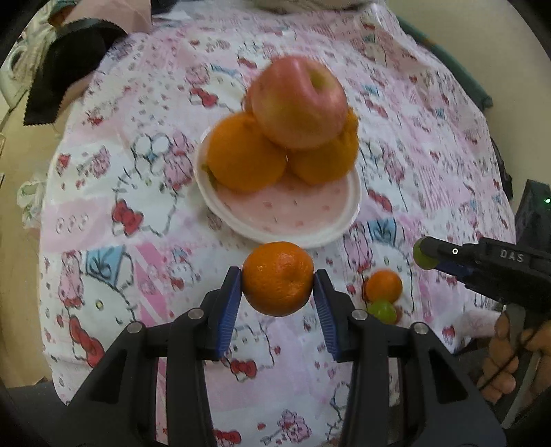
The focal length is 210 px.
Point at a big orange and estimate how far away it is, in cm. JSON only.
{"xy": [278, 270], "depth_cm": 10.8}
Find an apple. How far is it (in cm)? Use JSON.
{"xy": [297, 101], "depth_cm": 12.8}
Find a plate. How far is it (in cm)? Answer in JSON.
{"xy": [299, 213], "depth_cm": 24.0}
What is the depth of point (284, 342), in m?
0.18
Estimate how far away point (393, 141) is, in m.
0.33
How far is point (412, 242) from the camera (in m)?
0.26
